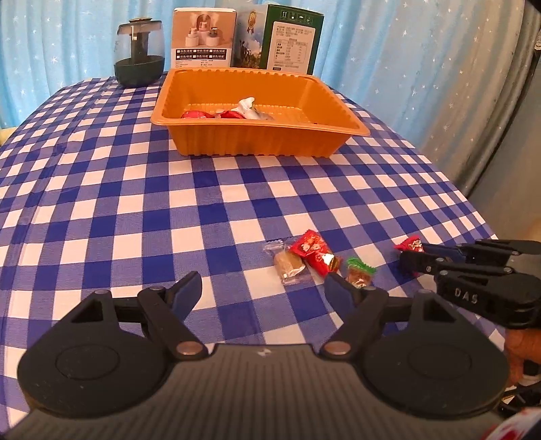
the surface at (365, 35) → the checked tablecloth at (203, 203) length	82.5 cm
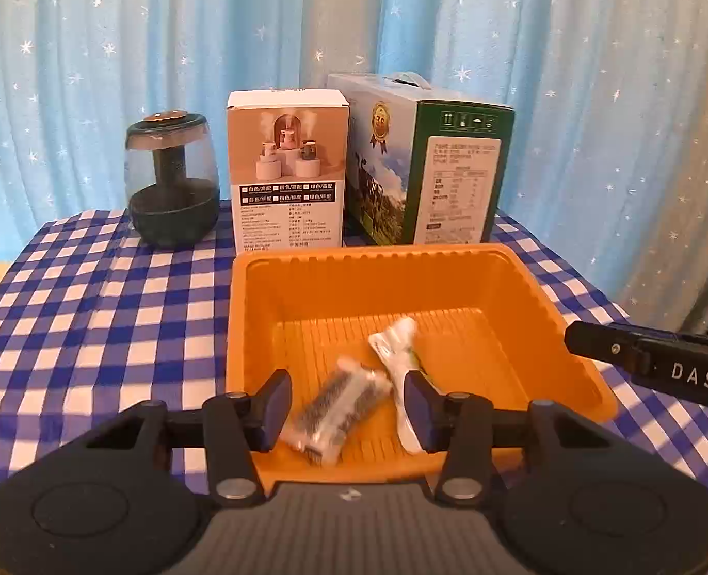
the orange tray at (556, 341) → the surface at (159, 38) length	75.8 cm
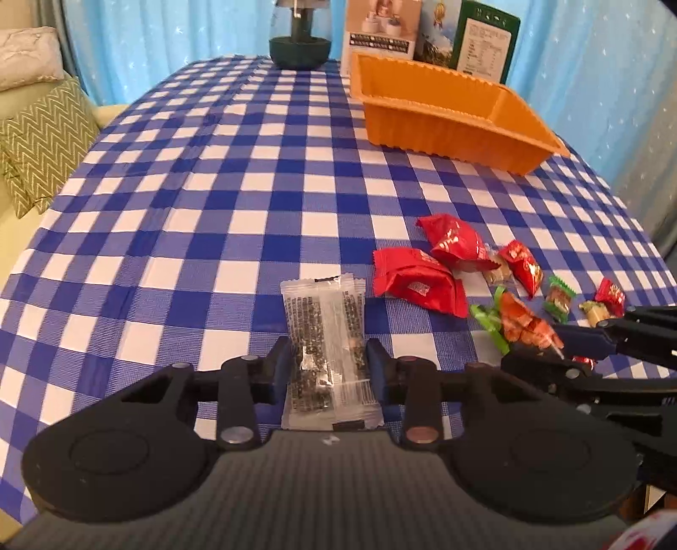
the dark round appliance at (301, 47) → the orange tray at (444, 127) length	37.9 cm
